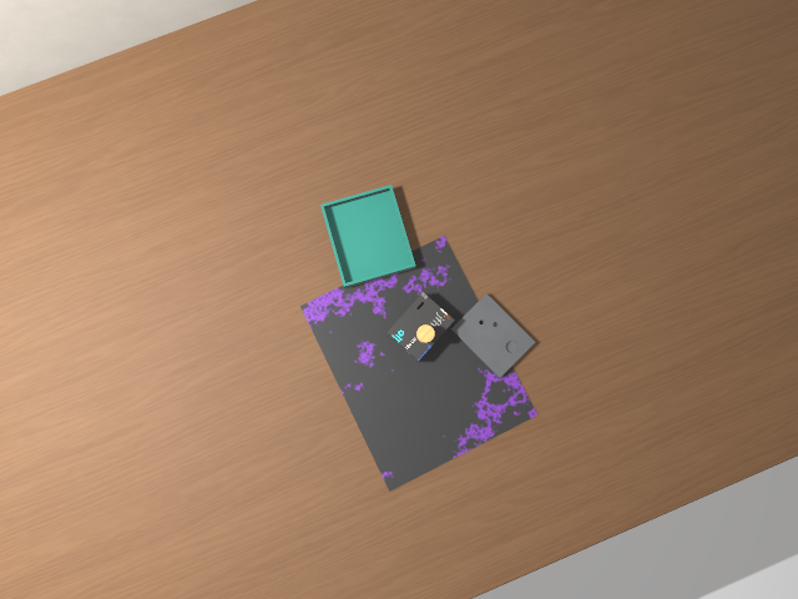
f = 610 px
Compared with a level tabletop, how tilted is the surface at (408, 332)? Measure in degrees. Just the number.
0

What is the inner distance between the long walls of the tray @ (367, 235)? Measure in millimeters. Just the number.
119

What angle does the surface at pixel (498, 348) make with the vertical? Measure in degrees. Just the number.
90

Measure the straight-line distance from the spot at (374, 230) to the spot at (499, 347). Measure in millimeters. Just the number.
296

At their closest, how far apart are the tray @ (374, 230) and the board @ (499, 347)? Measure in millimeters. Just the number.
118

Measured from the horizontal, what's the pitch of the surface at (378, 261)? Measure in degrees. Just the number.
0

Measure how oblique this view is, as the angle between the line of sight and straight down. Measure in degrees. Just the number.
8

